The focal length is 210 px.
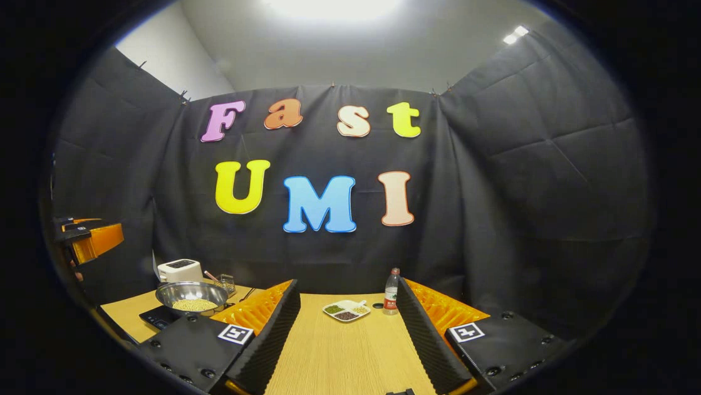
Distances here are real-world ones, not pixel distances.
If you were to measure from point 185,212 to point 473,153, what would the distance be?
1606 millimetres

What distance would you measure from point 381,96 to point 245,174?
993mm

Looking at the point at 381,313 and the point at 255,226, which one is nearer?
the point at 381,313

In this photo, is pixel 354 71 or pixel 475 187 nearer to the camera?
pixel 475 187

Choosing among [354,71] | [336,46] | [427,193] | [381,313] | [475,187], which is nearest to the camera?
[381,313]

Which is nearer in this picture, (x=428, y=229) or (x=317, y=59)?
(x=428, y=229)

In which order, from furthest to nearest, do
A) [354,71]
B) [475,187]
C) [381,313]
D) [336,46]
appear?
[354,71] > [336,46] > [475,187] > [381,313]

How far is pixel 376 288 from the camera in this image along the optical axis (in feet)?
2.994

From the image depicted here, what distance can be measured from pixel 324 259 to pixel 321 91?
1.148 m

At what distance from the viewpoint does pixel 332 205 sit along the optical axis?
0.980 m

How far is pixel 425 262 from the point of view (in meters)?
0.919

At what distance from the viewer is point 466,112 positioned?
874 millimetres

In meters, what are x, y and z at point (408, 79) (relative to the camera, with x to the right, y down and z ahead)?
(0.802, -1.818, 2.239)

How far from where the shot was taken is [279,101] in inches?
43.27

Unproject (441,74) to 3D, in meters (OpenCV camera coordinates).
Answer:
(1.238, -1.877, 2.030)

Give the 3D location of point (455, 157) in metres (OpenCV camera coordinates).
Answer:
(0.581, -0.252, 0.986)

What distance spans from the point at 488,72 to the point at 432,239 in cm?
105.3

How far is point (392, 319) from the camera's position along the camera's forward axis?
1.958 ft

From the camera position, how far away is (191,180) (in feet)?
3.024

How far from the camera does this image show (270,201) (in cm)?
96.5

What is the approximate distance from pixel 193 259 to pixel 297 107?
1.200 meters

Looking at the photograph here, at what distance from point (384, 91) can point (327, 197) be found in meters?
0.903

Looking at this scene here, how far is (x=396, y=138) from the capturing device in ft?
3.544
